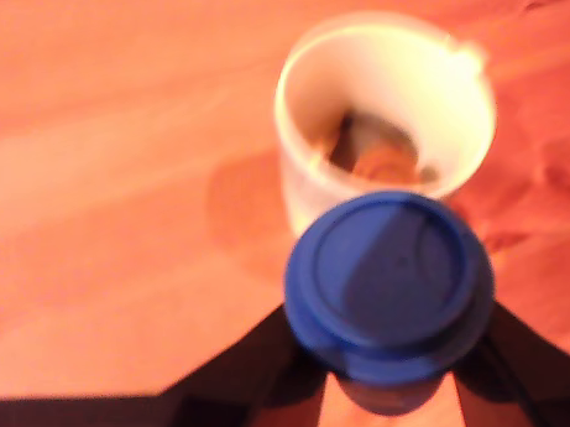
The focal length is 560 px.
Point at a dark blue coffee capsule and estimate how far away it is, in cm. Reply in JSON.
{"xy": [387, 280], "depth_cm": 9.4}
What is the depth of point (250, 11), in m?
0.331
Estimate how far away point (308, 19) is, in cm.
33.6
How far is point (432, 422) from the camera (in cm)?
23.3
